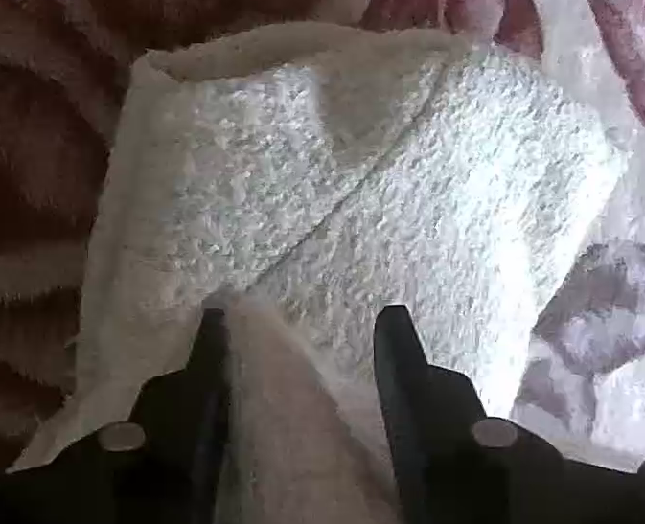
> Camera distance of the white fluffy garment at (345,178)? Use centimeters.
18.1 centimeters
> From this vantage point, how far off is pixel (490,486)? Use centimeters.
7.6 centimeters
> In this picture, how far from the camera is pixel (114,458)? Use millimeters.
76 millimeters
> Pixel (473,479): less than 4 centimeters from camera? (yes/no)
No
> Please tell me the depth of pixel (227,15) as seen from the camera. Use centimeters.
20.8 centimeters
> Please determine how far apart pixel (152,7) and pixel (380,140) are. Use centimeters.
9.6 centimeters
